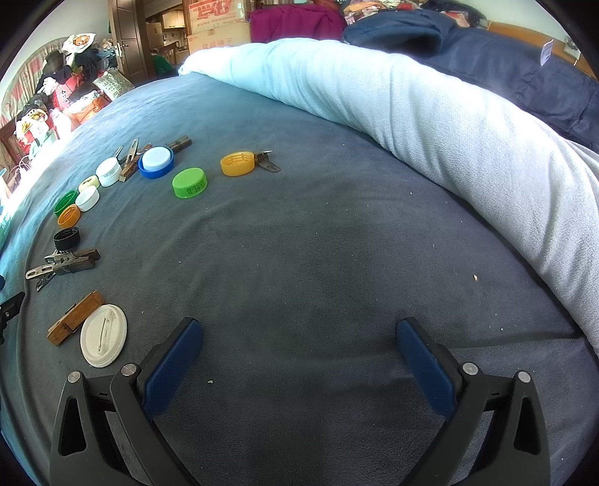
[request] How far does the yellow cap @ (237,163) lie from the point of view of this shot, in mm? Return JSON.
[reply] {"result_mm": 188}
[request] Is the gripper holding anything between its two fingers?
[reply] No, it's empty
[request] How do pixel (146,317) and the rolled pale blue blanket @ (430,123) compare, which is closer to the camera? Return JSON.
[reply] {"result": "pixel (146,317)"}
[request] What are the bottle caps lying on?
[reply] A dark grey-blue fabric sheet
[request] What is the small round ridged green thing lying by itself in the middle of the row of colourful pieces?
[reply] A plastic bottle cap
[request] Roughly how far is the rolled pale blue blanket @ (430,123) from the light green cap @ (189,182) in the actual scene, in mm? Return JSON.
[reply] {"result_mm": 211}
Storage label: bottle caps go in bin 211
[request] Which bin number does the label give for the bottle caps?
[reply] The label says the bottle caps go in bin 211.
